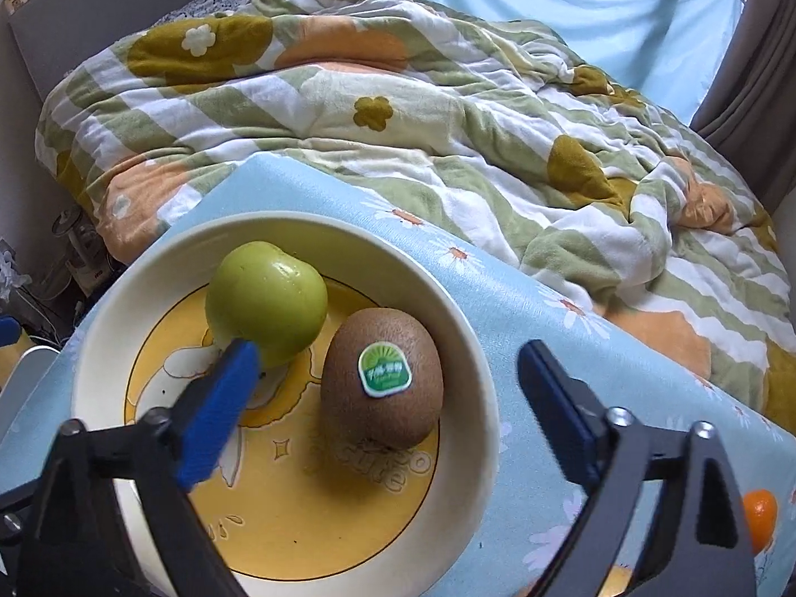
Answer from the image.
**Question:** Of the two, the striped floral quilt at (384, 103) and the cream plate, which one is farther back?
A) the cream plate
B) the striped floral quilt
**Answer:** B

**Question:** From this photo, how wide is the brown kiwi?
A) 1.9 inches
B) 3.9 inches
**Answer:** A

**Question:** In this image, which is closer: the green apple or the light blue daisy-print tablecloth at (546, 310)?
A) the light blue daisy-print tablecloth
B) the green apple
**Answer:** B

